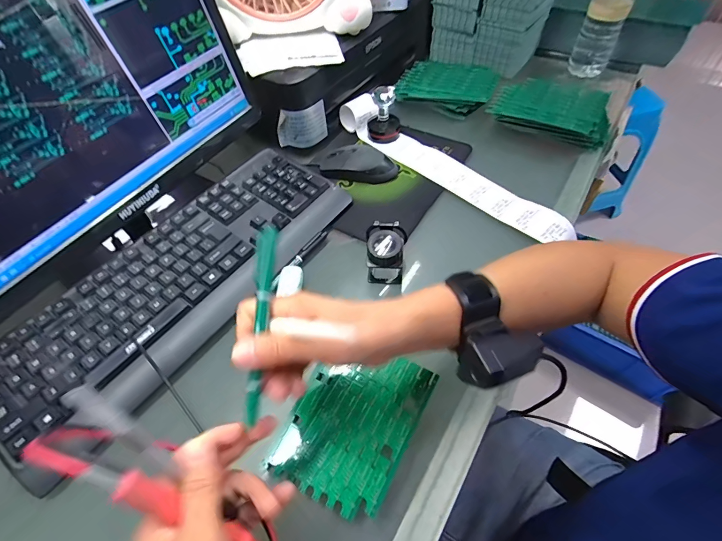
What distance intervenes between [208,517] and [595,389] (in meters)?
1.18

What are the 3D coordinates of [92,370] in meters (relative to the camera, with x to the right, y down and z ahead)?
(-0.261, 0.097, 0.356)

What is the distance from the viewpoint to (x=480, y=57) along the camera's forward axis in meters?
0.71

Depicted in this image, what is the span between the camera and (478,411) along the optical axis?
1.131 feet

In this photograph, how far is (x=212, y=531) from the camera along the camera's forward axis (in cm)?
20.8

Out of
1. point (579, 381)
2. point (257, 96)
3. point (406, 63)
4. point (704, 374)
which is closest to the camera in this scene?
point (704, 374)

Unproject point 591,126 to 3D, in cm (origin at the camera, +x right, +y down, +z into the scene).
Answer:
(33.0, -20.6, 52.5)

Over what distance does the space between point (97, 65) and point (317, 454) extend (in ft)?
1.42

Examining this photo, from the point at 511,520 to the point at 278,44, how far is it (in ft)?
2.39

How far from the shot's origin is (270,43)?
0.55m

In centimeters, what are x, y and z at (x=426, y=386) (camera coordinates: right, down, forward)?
(6.1, 10.8, 34.1)

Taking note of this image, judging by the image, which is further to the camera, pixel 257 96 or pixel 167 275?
pixel 257 96

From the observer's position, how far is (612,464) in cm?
50.3

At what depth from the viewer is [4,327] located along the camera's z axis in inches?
16.39

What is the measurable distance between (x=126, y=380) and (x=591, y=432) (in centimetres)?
138.9

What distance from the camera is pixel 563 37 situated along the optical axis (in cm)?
68.6

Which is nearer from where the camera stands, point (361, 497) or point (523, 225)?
point (361, 497)

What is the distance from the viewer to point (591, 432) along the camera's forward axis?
121.9 cm

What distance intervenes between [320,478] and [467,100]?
1.927 feet

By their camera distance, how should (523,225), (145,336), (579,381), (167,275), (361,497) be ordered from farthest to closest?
1. (579,381)
2. (523,225)
3. (167,275)
4. (145,336)
5. (361,497)

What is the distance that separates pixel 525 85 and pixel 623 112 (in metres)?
0.23

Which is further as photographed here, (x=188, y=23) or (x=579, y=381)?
(x=579, y=381)

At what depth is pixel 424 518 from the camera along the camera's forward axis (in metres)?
0.30
